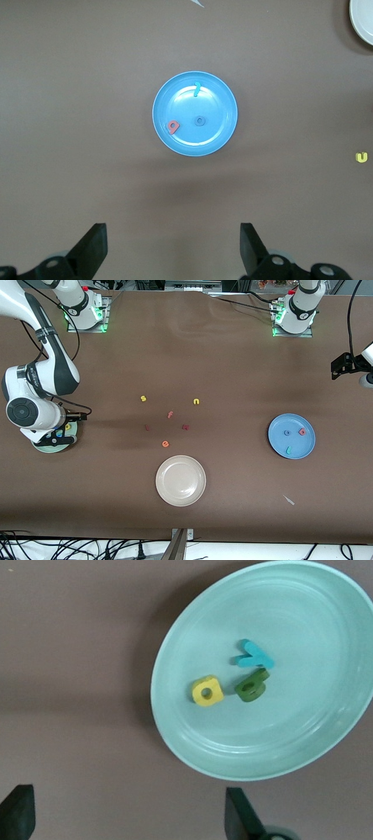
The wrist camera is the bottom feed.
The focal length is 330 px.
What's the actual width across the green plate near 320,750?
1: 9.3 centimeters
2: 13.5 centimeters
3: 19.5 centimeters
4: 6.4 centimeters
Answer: 3: 19.5 centimeters
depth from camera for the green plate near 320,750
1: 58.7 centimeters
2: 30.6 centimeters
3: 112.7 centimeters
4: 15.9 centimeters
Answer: 2: 30.6 centimeters
